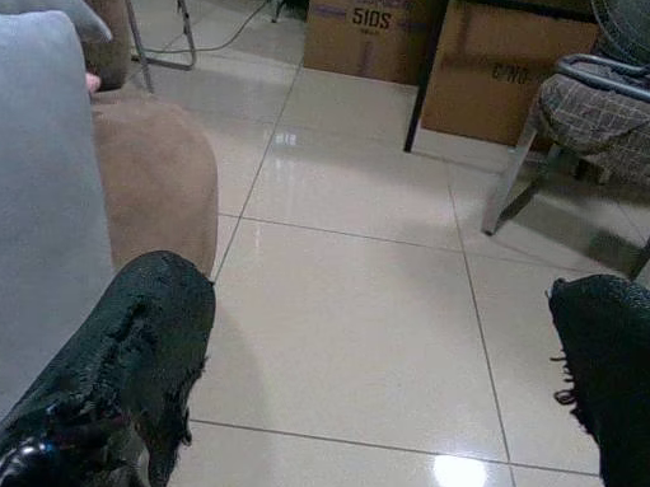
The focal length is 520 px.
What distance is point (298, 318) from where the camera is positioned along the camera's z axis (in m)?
0.99

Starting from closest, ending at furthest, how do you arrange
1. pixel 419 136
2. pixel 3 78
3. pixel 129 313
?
pixel 129 313 → pixel 3 78 → pixel 419 136

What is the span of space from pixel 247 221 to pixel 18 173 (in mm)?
864

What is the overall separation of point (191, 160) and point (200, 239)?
11.5 cm

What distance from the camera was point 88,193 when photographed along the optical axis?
0.41m

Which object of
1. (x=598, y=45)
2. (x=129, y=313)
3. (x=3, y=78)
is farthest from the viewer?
(x=598, y=45)

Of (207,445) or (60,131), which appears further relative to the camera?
(207,445)

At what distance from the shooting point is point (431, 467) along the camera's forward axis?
0.79m

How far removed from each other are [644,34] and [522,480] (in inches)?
36.24

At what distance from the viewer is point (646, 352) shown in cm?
7.2

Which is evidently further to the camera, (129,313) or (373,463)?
(373,463)

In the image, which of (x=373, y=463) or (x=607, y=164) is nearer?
(x=373, y=463)

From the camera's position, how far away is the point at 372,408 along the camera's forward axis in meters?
0.85

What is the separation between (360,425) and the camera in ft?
2.71

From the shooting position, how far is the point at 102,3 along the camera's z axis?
31.00 inches

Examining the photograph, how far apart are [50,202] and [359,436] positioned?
0.60 meters

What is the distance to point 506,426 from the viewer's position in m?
0.86

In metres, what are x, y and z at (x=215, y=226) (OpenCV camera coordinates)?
(-0.155, -0.023, 0.742)

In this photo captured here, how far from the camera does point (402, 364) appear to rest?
3.057ft

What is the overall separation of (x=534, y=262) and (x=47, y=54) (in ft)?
3.65

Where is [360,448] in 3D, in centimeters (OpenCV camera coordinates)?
(5.5, 31.5, 79.6)

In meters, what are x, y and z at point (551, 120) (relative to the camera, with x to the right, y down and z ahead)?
(0.467, -0.255, 1.052)

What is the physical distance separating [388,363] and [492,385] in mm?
191
